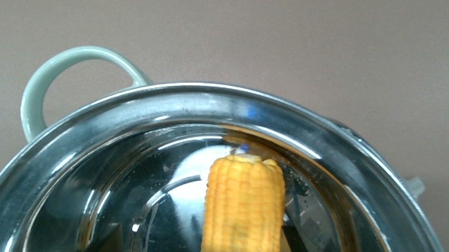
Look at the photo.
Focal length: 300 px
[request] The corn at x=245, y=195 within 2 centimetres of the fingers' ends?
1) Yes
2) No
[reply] 2
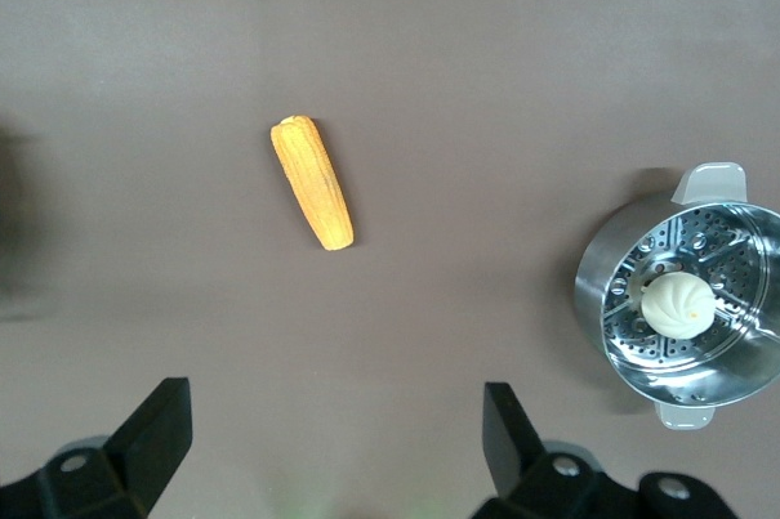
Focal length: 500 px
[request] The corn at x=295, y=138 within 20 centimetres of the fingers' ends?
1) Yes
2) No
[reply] 2
